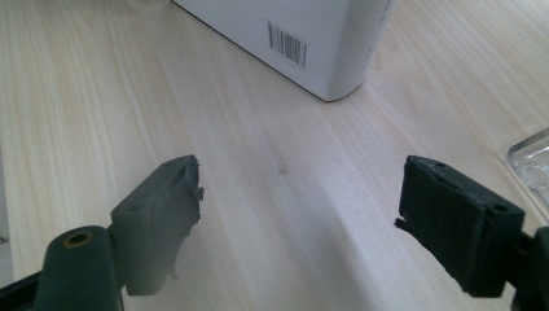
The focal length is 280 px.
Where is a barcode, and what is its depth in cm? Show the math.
Location: (286, 43)
Edge pixels: (269, 34), (305, 56)
Apparent size = √((305 − 269)² + (56 − 34)²) = 42 px
True size ≈ 2.5 cm
Distance from the camera = focal length × true size / apparent size = 280 × 2.5 / 42 = 16.7 cm
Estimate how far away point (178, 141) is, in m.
0.171
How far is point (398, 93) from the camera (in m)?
0.178
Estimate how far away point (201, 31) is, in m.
0.203
